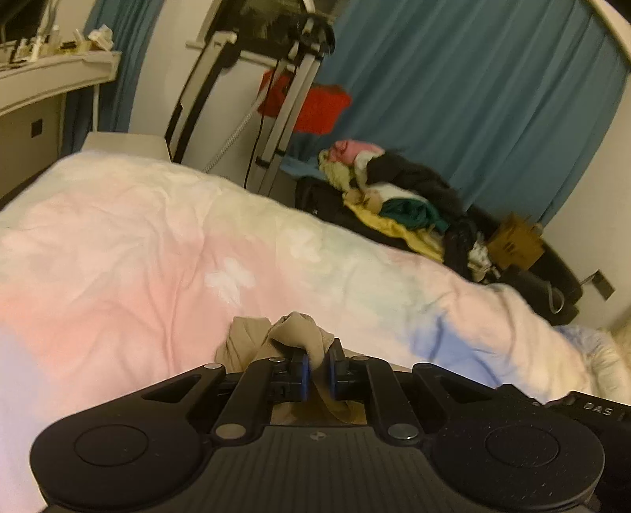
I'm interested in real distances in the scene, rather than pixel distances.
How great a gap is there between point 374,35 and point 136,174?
4.288 ft

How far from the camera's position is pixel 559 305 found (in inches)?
41.05

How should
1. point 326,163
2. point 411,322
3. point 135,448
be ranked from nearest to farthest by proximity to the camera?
point 135,448 → point 411,322 → point 326,163

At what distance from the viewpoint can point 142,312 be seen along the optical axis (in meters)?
0.257

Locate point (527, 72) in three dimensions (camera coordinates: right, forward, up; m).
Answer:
(1.133, 1.005, 1.122)

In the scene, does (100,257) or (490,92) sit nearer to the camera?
(100,257)

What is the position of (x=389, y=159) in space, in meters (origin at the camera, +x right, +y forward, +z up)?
(0.277, 1.083, 0.472)

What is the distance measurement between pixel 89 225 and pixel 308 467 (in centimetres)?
39.0

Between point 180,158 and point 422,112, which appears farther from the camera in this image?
point 422,112

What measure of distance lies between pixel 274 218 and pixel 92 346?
0.351 meters

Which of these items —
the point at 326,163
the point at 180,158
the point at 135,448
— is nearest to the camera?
the point at 135,448

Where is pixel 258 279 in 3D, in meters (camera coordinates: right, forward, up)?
(-0.077, 0.366, -0.001)

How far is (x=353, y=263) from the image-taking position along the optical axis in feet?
1.592

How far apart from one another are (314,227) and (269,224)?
3.53 inches

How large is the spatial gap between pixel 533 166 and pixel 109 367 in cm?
195.2

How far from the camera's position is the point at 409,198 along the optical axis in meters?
1.069

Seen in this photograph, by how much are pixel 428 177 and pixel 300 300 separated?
3.161 feet

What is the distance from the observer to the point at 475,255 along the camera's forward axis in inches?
46.97

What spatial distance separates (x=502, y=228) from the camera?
1.418 meters

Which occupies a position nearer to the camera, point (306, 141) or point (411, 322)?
point (411, 322)

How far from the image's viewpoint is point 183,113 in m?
1.018

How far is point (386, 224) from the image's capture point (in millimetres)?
1105

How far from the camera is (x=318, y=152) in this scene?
1.388 metres
